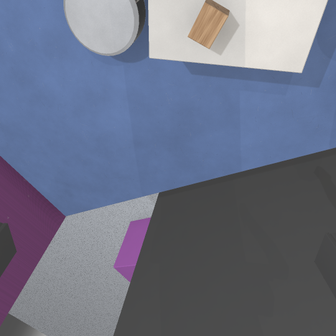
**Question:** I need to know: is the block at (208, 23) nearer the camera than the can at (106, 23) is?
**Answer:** yes

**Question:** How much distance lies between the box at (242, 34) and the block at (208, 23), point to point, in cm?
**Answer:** 3.7 cm

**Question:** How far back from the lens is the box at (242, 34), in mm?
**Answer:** 248 mm

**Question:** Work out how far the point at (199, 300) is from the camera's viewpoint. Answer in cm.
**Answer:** 63.7 cm

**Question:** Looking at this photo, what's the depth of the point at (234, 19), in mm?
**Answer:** 242 mm

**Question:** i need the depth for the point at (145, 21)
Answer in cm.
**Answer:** 32.3 cm

